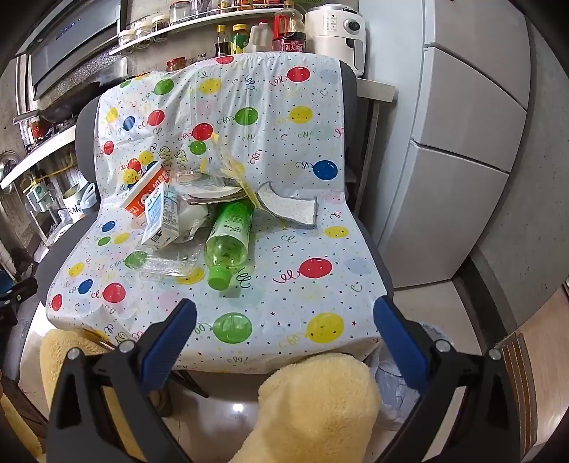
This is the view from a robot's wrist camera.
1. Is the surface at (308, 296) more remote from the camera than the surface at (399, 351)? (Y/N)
Y
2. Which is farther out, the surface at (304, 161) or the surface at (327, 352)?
The surface at (304, 161)
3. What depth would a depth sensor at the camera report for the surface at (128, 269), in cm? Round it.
32 cm
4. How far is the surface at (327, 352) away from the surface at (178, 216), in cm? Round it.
31 cm
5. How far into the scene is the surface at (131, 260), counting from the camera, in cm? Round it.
33 cm
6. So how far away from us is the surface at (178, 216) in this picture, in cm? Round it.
34 cm
